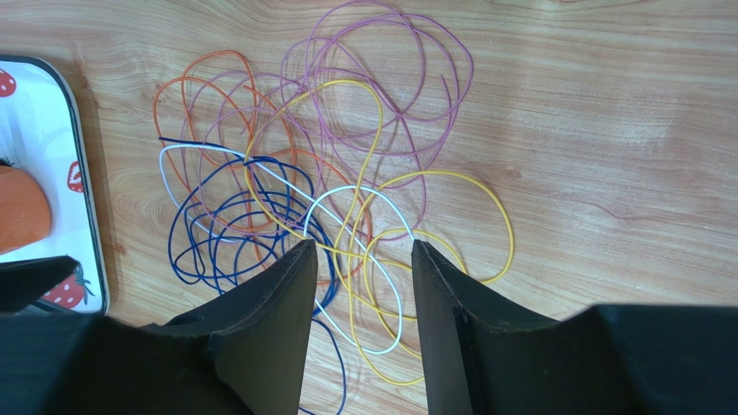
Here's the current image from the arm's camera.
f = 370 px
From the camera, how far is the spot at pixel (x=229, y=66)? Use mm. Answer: 267
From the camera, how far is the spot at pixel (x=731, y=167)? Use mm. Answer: 179
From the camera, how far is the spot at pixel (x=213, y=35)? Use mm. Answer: 265
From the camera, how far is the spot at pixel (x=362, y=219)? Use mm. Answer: 261
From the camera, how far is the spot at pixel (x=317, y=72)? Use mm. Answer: 243
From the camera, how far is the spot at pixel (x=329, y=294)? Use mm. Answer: 288
